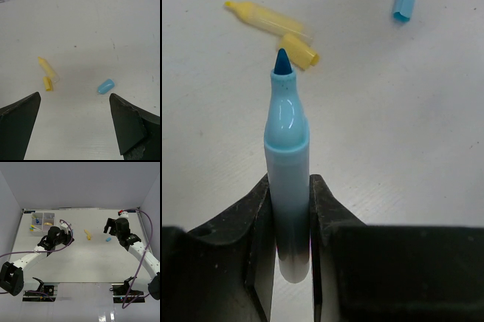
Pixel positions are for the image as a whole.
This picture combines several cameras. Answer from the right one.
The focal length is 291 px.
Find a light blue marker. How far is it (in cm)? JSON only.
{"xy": [287, 145], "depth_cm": 8.7}
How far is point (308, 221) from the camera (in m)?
0.08
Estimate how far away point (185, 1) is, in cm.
30.9
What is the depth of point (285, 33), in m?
0.32
